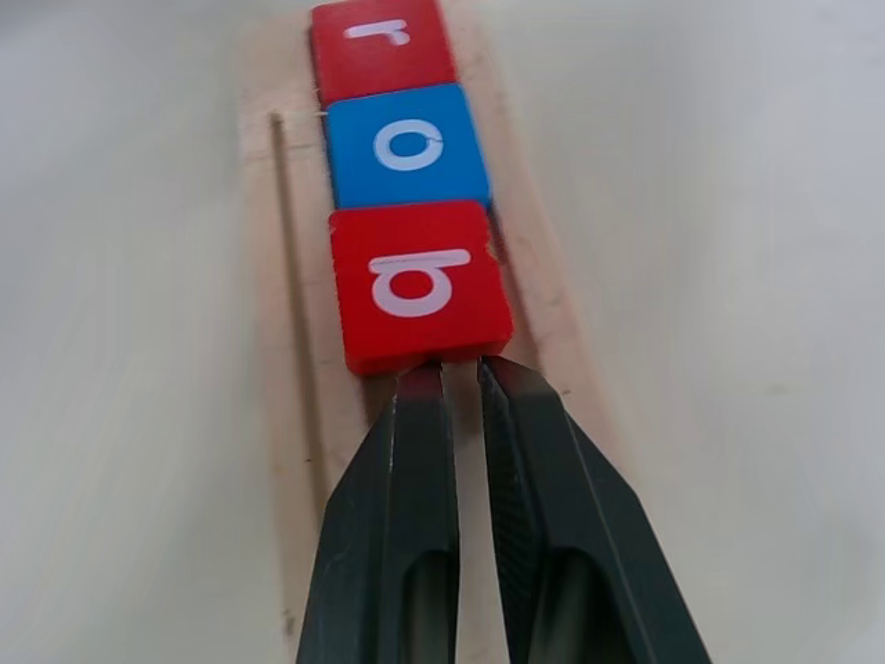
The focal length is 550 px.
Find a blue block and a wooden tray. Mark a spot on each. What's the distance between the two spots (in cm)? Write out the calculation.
Blue block: at (404, 145), depth ≈ 11.3 cm
Wooden tray: at (321, 407), depth ≈ 10.0 cm
Gap in the image plane ≈ 5.5 cm
Depth gap = 11.3 - 10.0 = 1.3 cm
Straight-line distance = sqrt(gap in the image plane^2 + depth gap^2) = sqrt(5.5^2 + 1.3^2) = 5.7 cm
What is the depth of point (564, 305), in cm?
11.0
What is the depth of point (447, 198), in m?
0.11
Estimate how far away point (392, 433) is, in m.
0.07
